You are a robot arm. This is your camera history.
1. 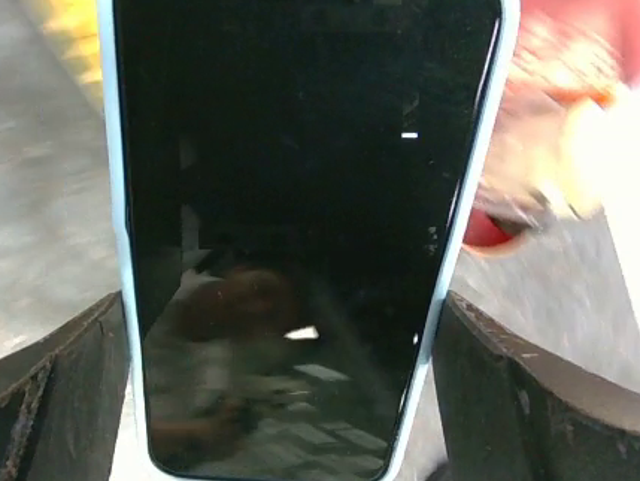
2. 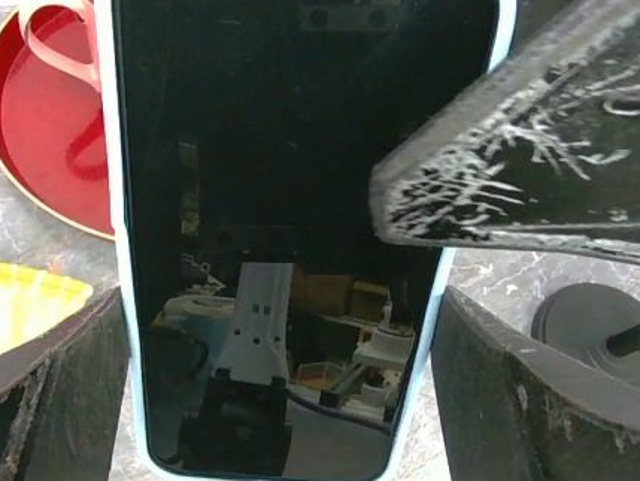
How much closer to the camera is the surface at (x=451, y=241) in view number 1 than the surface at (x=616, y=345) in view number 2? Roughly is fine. 31 cm
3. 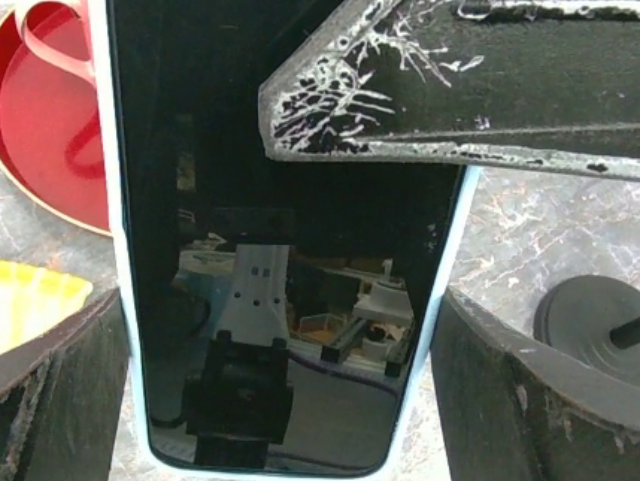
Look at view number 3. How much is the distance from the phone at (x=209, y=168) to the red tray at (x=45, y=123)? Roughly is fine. 40 cm
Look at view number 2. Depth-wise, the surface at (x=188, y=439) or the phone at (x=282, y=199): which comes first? The phone at (x=282, y=199)
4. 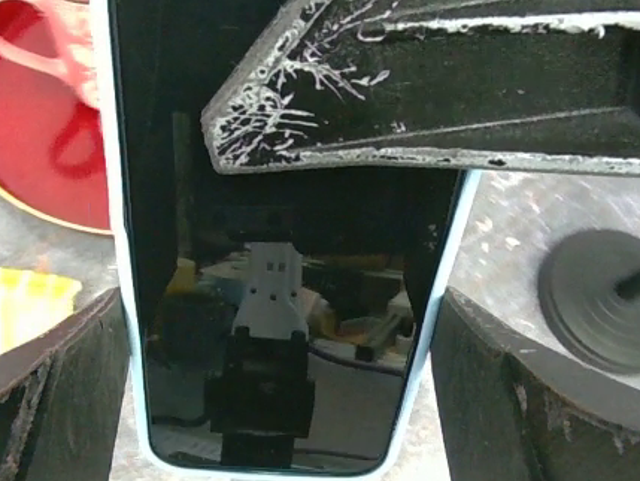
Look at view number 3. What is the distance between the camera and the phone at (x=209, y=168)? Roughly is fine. 12 cm
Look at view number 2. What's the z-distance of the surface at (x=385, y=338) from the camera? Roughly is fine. 14 cm
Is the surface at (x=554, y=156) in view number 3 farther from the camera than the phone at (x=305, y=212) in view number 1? Nope
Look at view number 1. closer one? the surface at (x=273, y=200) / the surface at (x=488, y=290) The surface at (x=273, y=200)
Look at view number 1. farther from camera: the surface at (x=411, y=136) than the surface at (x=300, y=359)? Nope
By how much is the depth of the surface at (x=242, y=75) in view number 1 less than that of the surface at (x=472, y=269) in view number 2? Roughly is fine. 37 cm
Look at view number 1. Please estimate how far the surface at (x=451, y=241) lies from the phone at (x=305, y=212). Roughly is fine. 3 cm
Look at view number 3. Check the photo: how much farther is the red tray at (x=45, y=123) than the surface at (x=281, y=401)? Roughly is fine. 30 cm
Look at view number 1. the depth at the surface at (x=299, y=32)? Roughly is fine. 10 cm
